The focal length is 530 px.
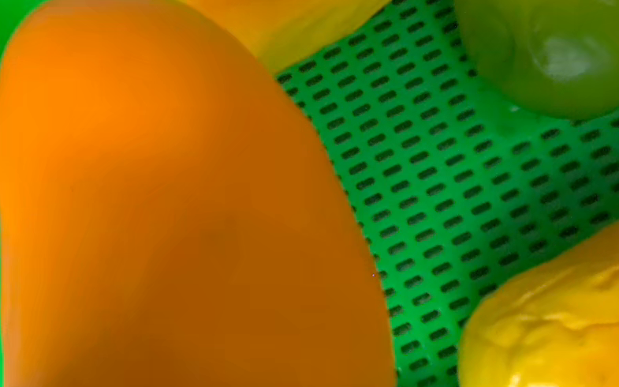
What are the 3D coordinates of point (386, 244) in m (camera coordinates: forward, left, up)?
(0.224, -0.028, -0.018)

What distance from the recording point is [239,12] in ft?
0.598

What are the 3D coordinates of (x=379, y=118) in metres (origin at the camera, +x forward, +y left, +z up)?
(0.226, -0.027, 0.030)

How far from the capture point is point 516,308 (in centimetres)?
17.6

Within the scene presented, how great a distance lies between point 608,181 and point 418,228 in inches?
2.70

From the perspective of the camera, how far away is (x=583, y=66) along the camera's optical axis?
7.21 inches

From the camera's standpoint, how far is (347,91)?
22.8cm

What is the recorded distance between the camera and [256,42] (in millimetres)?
184

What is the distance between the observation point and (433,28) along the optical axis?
0.227 meters

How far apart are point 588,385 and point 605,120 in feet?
0.329

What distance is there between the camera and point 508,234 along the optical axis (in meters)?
0.223

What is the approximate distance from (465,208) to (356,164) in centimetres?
4.3

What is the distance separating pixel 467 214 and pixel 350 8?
0.290 feet

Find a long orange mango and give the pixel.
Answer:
[180, 226]

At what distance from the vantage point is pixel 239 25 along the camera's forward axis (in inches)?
7.20
